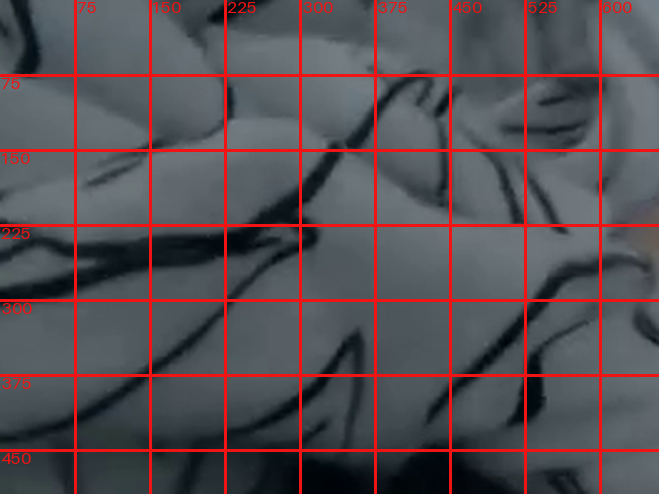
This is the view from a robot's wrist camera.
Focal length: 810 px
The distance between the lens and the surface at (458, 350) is 88 mm.
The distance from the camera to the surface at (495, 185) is 92 mm.
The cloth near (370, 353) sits 88 mm from the camera.
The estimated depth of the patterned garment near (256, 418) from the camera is 86 mm.
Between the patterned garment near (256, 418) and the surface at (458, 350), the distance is 23 mm.
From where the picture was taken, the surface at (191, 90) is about 89 mm away.
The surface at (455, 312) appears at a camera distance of 87 mm.
